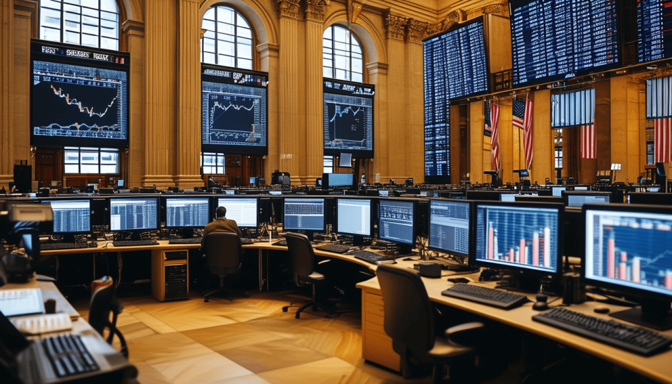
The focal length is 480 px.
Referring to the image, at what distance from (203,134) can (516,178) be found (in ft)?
30.5

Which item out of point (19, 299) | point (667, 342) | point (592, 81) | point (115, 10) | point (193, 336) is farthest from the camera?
point (115, 10)

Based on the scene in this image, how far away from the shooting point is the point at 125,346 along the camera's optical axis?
7.23 feet

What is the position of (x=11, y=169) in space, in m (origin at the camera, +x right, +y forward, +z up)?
(-6.81, 10.05, 0.47)

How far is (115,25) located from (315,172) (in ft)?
21.0

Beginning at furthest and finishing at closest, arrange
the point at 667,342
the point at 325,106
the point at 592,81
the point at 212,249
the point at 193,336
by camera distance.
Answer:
the point at 325,106, the point at 592,81, the point at 212,249, the point at 193,336, the point at 667,342

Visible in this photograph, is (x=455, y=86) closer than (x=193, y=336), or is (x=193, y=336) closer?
(x=193, y=336)

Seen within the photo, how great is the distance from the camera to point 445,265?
3643 millimetres

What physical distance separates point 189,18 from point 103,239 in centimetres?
806

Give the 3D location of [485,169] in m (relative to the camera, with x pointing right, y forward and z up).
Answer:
(4.64, 14.90, 0.69)

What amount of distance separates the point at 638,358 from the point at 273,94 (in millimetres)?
12614

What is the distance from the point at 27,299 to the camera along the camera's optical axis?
248cm

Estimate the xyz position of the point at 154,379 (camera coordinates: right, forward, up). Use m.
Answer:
(-1.26, 3.32, -1.30)

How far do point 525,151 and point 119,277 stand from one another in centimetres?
1035

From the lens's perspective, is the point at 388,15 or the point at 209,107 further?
the point at 388,15

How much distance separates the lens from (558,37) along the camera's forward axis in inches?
404

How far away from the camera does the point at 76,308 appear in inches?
201

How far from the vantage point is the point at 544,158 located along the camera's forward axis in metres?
12.7

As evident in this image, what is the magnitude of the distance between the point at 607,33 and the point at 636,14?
2.12 feet

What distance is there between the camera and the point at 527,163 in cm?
1240

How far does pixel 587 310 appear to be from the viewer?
241 centimetres

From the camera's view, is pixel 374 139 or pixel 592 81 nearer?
pixel 592 81

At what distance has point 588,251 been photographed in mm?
2354
